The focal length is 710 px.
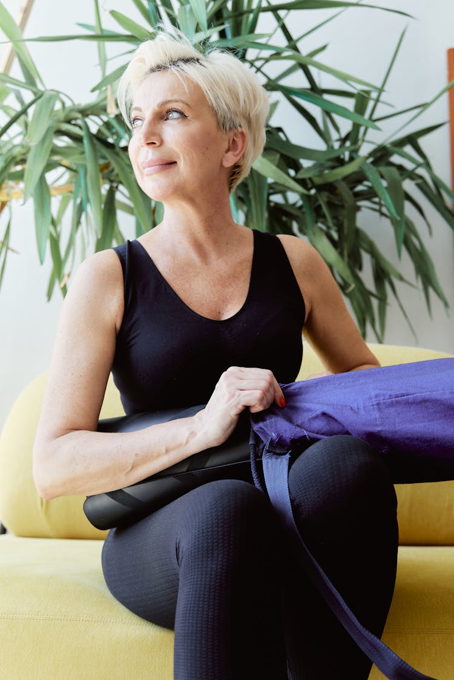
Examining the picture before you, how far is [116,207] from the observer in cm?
204

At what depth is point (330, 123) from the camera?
229cm

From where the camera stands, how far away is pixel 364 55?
2334 millimetres

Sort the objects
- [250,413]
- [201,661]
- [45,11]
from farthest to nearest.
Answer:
[45,11] → [250,413] → [201,661]

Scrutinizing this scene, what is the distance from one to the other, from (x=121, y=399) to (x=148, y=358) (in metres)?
0.12

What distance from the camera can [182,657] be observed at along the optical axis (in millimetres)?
723

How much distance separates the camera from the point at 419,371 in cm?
92

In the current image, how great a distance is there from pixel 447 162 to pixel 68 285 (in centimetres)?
129

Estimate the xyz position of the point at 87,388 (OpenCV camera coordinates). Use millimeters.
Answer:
(-198, 70, 1015)

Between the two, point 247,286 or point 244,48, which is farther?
point 244,48

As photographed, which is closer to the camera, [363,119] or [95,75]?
[363,119]

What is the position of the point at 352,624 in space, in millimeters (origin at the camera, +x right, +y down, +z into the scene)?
(133, 301, 754)

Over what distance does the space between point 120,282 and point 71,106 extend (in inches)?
36.2

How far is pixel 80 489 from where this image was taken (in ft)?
3.12

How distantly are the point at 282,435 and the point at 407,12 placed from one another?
1928 millimetres

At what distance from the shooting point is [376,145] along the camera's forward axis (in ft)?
7.41

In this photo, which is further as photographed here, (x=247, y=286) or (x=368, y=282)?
(x=368, y=282)

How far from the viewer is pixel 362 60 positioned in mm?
2332

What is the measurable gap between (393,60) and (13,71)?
1233mm

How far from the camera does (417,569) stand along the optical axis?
3.78 feet

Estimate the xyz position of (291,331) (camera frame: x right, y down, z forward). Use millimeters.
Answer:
(104, -14, 1149)

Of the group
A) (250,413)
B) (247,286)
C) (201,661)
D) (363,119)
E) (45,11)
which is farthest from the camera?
(45,11)

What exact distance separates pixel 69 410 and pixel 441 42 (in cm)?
193
